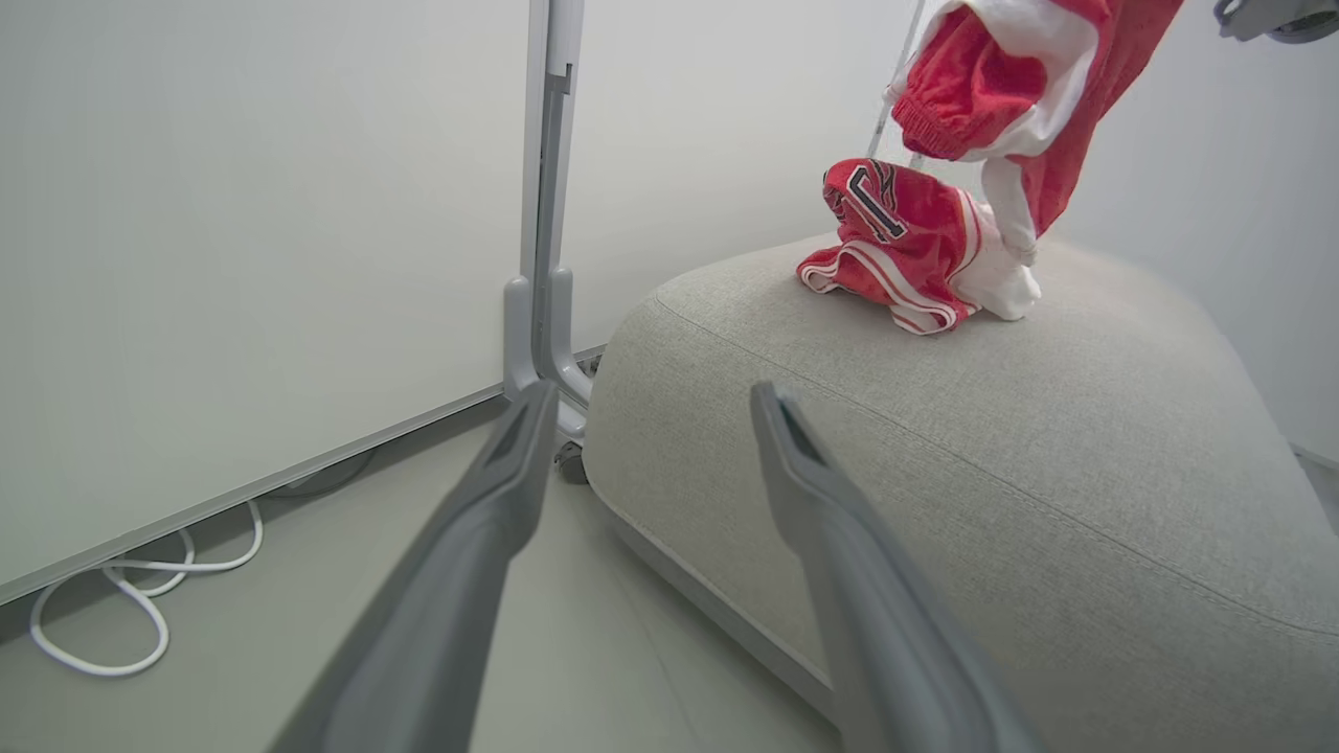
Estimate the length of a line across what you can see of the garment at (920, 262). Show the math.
Actual size ≈ 12.1 cm
Edge pixels: (895, 322), (952, 187)
Apparent size = √((952 - 895)² + (322 - 187)²) = 147 px
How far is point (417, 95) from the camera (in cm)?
49.0
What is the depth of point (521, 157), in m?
0.612
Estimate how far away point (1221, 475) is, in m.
0.305
